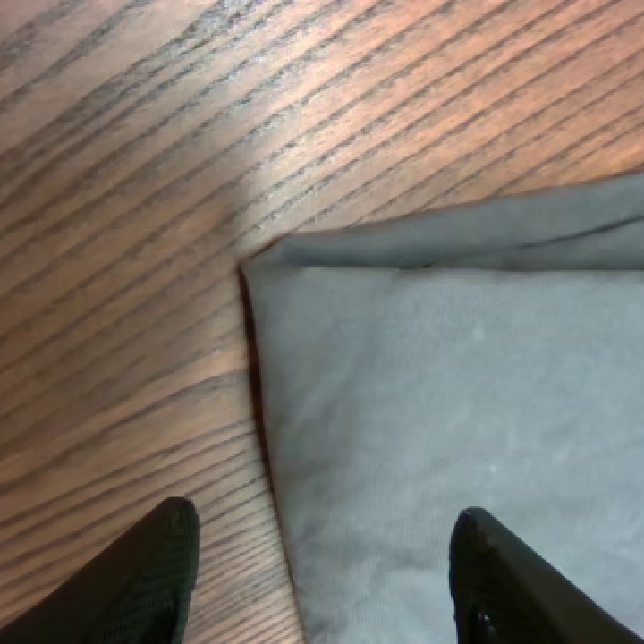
Right or left: which way to slide the gripper toward the grey cloth at <591, 358>?
Right
how far do I still have to push forward to be even with the grey cloth at <591, 358>
7.9 cm
